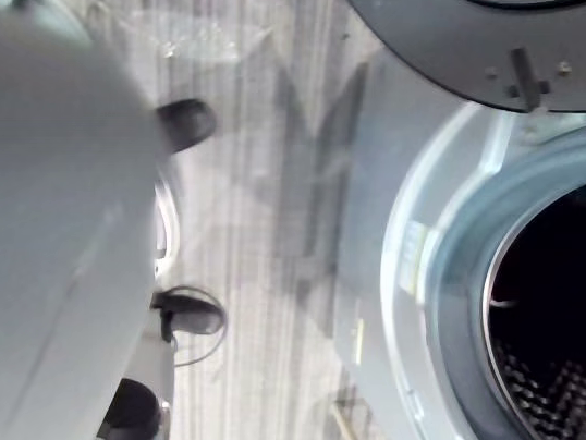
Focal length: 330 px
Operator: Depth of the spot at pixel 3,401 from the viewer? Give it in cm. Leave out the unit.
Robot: 7.3
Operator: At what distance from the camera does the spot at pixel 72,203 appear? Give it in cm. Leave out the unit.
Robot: 9.9
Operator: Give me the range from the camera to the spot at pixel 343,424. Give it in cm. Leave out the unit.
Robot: 77.7
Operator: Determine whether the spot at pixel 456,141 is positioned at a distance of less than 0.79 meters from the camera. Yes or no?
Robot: yes
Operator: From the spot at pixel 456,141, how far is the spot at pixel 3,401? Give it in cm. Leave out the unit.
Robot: 38.4
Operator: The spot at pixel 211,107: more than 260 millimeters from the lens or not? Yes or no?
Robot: yes
